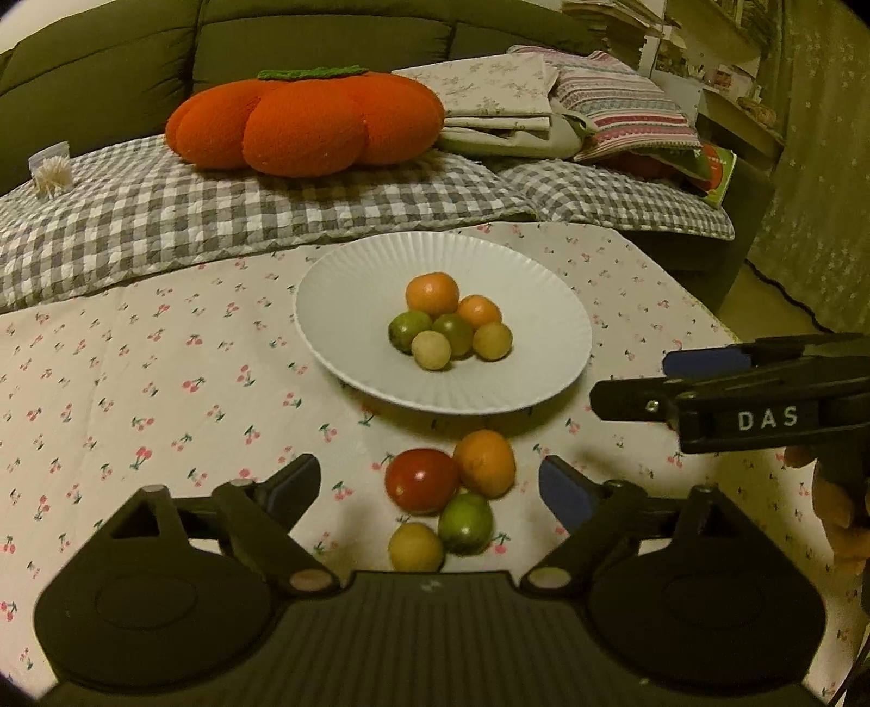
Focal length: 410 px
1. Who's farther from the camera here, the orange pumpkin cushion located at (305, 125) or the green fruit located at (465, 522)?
Looks like the orange pumpkin cushion.
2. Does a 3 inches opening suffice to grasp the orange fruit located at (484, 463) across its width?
Yes
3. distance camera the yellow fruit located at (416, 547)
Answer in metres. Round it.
Roughly 0.17 metres.
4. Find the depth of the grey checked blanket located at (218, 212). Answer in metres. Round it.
Approximately 0.35 metres.
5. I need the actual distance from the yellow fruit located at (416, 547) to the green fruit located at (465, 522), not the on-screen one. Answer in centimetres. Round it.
approx 3 centimetres
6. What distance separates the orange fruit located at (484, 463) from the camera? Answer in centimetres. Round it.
About 20 centimetres.
